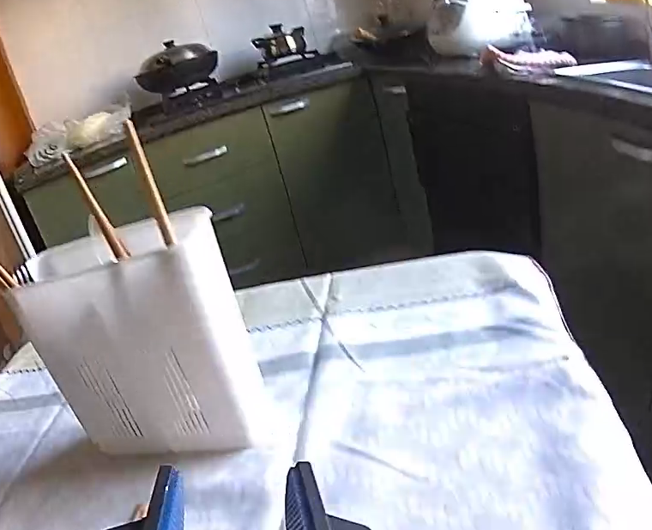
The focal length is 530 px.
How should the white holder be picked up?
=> Grip it firmly and keep it upright so the utensils inside don't spill out.
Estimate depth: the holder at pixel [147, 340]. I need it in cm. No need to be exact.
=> 31 centimeters
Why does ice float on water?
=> Ice floats because it is less dense than liquid water.
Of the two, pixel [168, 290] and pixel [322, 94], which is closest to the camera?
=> Pixel [168, 290]
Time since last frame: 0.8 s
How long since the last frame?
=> It has been 0.8 s since the last frame.
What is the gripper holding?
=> The gripper doesn't appear to be holding anything; its jaws are open.
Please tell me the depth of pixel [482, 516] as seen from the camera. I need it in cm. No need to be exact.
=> 26 centimeters
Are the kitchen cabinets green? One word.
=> Yes
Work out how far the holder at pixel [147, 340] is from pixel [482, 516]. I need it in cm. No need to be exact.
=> 22 centimeters
